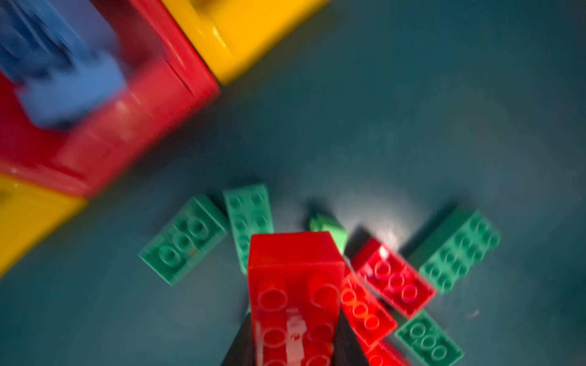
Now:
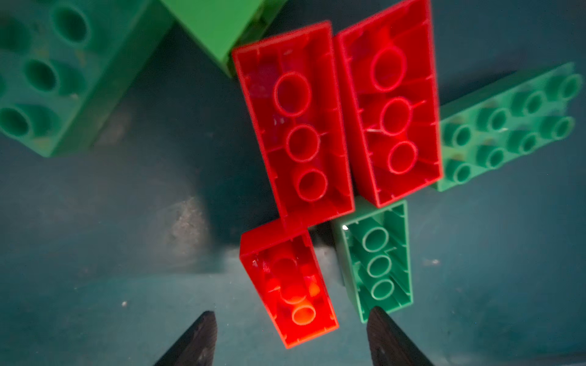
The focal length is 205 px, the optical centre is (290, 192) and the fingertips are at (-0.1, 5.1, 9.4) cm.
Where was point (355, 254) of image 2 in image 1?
[410, 341]
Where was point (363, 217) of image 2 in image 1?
[404, 327]
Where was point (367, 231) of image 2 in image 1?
[411, 328]
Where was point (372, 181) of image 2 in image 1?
[400, 309]
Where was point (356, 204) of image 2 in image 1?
[397, 321]
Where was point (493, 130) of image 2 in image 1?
[449, 263]
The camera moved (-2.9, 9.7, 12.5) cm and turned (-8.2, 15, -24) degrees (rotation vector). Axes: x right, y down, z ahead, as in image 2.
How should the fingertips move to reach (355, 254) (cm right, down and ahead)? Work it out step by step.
Match in image 1: (410, 341)
Lens distortion: small, but non-square pixels can throw off triangulation
Depth ≈ 11.0 cm
Right of the camera ≈ 3.5 cm
Down from the camera ≈ 3.1 cm
Offset = (right, down, depth) − fingertips = (3.5, 3.1, 11.0) − (-0.1, 5.1, 9.4) = (3.6, -2.0, 1.6) cm
Between the fingers? no
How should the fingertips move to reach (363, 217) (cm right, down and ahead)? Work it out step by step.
Match in image 1: (404, 327)
Lens distortion: small, but non-square pixels can throw off triangulation
Depth ≈ 9.1 cm
Right of the camera = (x − centre x) × depth / focal length = (363 − 290) × 9.1 / 205 = 3.2 cm
Down from the camera = (y − centre y) × depth / focal length = (217 − 192) × 9.1 / 205 = 1.1 cm
Offset = (right, down, depth) − fingertips = (3.2, 1.1, 9.1) − (-0.1, 5.1, 9.4) = (3.3, -4.0, -0.3) cm
Between the fingers? no
